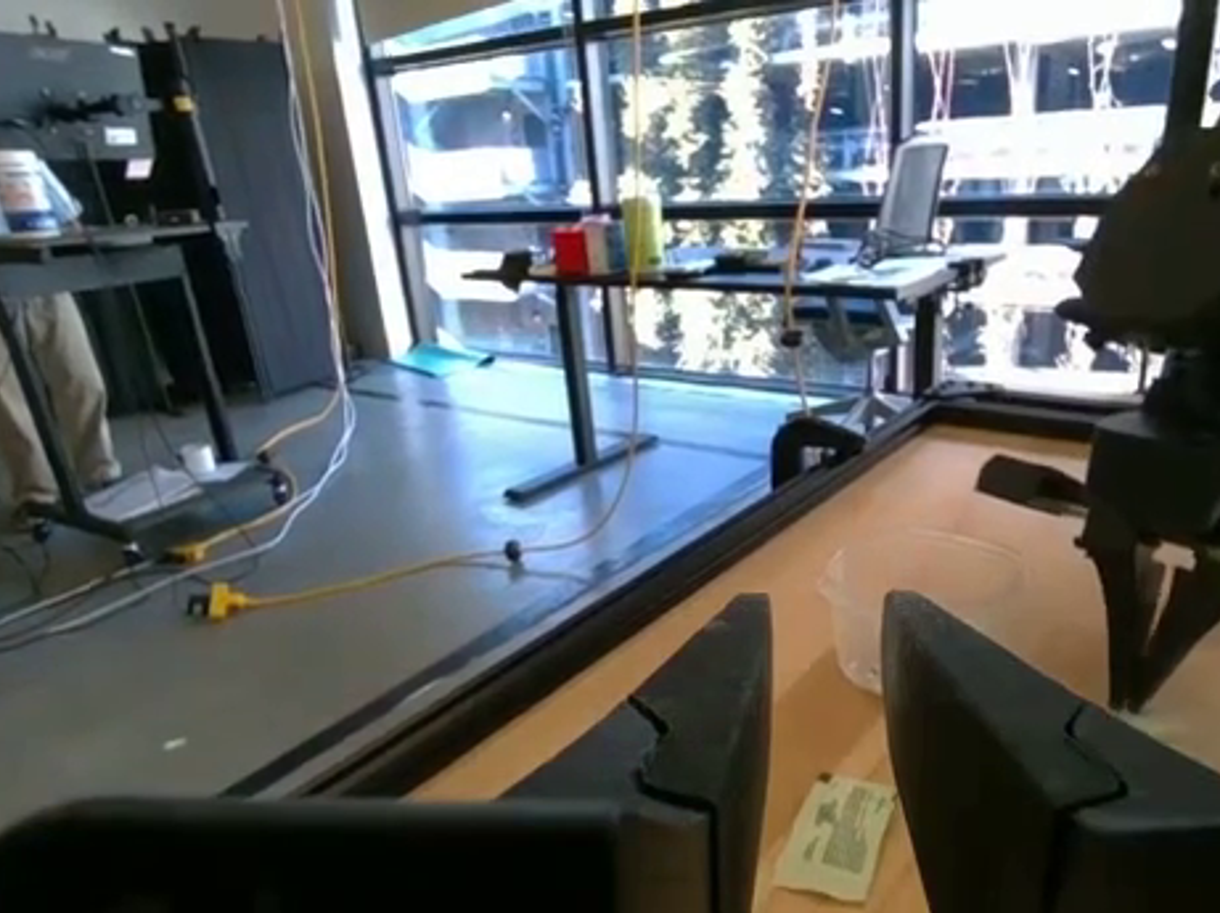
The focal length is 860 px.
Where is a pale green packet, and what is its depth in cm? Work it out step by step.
Position in the image: (827, 861)
Opposite edges: (796, 825), (880, 850)
Apparent size = sqrt((880 - 796)^2 + (850 - 825)^2) = 88 px
Real size: about 3.3 cm
Distance from the camera = focal length * real size / apparent size = 860 * 3.3 / 88 = 32.2 cm
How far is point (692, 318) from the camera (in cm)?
394.7
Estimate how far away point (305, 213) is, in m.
3.940
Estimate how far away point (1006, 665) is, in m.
0.082
